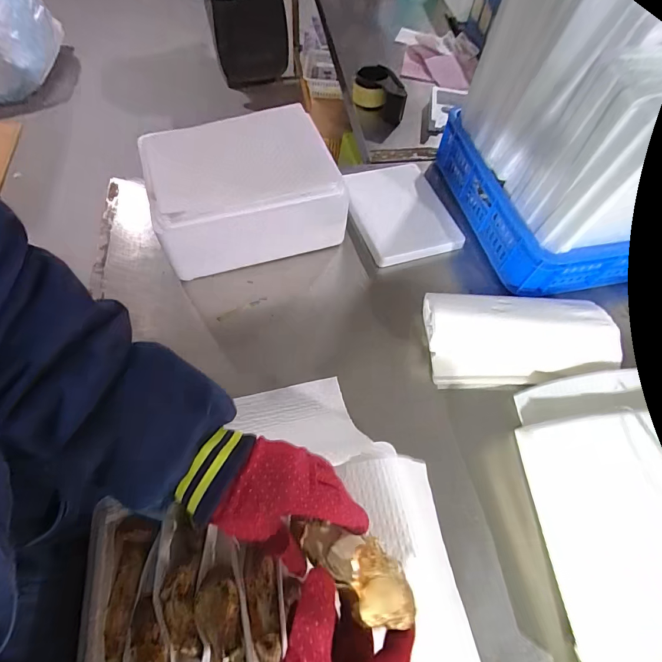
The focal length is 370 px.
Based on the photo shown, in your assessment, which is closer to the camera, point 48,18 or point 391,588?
point 391,588

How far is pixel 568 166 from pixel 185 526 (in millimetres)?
642

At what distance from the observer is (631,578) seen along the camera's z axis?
0.409 m

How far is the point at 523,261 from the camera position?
0.599 m

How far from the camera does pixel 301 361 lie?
1.882 ft

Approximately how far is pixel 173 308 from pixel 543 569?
62.8 centimetres

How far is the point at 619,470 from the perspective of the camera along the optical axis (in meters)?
0.433

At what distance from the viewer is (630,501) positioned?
0.426 m

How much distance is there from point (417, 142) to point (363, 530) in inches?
35.04

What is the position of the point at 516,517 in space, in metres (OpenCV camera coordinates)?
(0.247, 0.247, 0.488)

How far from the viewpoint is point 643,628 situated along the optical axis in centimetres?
39.0

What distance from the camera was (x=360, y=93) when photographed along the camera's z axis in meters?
0.919

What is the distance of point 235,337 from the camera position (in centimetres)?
58.1

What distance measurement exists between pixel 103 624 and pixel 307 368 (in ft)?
1.163

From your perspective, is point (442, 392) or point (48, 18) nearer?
point (442, 392)

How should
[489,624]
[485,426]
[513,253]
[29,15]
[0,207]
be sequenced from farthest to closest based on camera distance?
[29,15], [513,253], [485,426], [489,624], [0,207]

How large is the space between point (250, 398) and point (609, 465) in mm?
460

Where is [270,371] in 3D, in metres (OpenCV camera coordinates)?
(-0.093, 0.062, 0.563)

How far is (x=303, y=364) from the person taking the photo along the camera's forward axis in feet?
1.868

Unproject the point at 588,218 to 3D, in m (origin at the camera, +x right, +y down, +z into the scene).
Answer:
(0.350, -0.153, 0.499)

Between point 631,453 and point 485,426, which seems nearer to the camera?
point 631,453

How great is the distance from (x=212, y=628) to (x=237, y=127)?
2.264 feet

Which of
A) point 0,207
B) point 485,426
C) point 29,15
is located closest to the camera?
point 0,207
